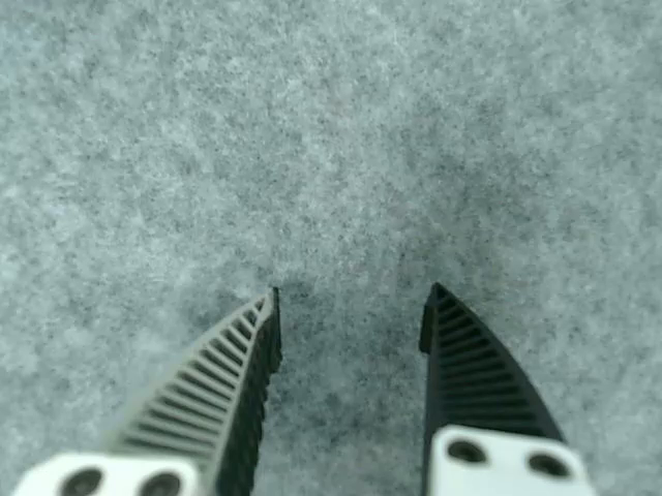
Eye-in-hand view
Query: Say how far the surface at [653, 388] is from the surface at [407, 45]. Tell me briefly.
Result: About 4.9 inches, straight-line.
Query: I'd like to know the distance between the surface at [215, 241] and the surface at [109, 222]. Tell me briefly.
Result: It's about 1.0 inches.
Query: What's the camera's distance to the surface at [528, 26]? Tell me briefly.
Result: Around 4.9 inches.
Query: Let me know the depth of the surface at [407, 45]. Tell me briefly.
Result: 4.7 inches, roughly.
Query: How far does the camera sit from the surface at [653, 388]? Tell me briefly.
Result: Somewhere near 5.6 inches.
